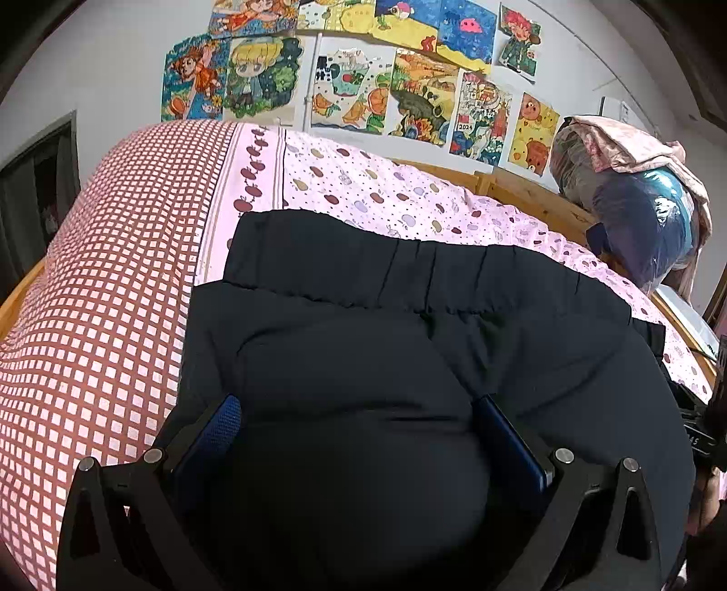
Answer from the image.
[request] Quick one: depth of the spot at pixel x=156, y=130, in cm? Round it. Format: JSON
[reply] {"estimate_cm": 23}
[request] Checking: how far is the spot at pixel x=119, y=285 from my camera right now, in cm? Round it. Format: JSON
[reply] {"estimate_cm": 13}
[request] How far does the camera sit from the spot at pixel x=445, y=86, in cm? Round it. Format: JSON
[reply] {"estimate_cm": 74}
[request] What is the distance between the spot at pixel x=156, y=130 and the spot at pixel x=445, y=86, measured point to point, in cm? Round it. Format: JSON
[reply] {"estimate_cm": 97}
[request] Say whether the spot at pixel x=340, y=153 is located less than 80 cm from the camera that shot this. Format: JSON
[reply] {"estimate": true}
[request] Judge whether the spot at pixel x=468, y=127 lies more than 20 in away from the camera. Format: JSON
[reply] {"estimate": true}
